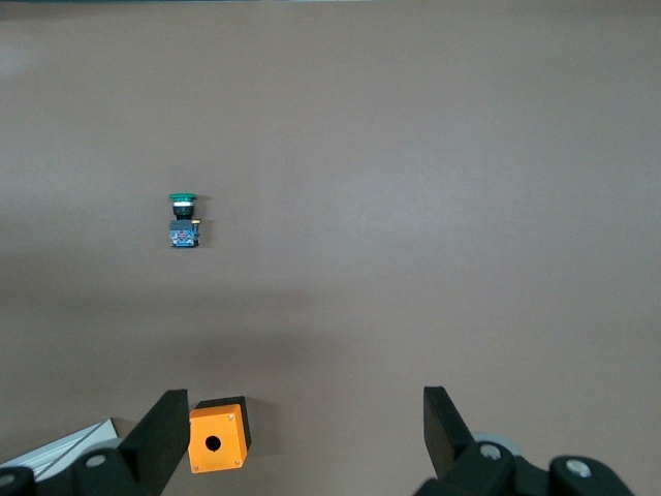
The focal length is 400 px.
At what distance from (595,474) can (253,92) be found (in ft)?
2.003

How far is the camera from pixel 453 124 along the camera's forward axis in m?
0.596

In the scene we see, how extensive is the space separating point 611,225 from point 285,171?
0.499 meters

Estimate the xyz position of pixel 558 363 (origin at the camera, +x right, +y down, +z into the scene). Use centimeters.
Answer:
(34.4, 17.4, 60.6)

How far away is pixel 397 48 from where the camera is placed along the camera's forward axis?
1.946 feet

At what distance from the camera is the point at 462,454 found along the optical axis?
109 millimetres

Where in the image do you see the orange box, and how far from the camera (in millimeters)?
(218, 439), 568 millimeters

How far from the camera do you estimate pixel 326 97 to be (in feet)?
1.960

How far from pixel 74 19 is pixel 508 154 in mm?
685

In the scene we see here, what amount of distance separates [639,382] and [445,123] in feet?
1.620

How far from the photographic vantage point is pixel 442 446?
122 millimetres

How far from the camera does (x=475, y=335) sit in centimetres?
60.7

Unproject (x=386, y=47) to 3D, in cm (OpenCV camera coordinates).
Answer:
(8.0, -30.2, 59.3)

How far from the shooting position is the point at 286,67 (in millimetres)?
597

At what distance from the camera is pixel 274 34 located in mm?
595

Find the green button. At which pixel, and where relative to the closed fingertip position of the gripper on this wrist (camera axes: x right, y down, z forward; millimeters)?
(184, 219), offset (-207, -104, 422)

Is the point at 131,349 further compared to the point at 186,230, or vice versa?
the point at 131,349
